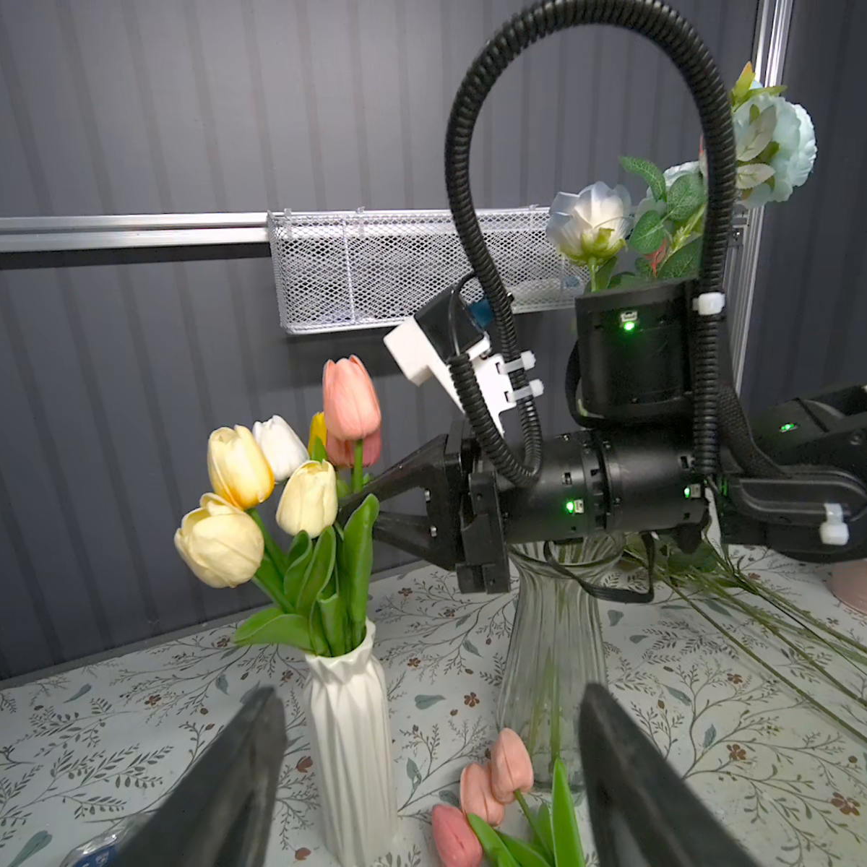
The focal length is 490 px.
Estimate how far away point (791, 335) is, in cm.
79.1
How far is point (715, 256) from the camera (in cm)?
18.7
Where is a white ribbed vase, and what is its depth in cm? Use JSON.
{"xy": [352, 735], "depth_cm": 33.8}
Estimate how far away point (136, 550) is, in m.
0.600
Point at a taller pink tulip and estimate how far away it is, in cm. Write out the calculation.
Location: (352, 399)
Endpoints: (339, 361), (358, 438)
Size in the image = sqrt((358 - 339)^2 + (438 - 361)^2) = 79 px
Real size: about 5.0 cm
Distance from the camera = focal length * real size / size in the image = 490 * 5.0 / 79 = 31.0 cm
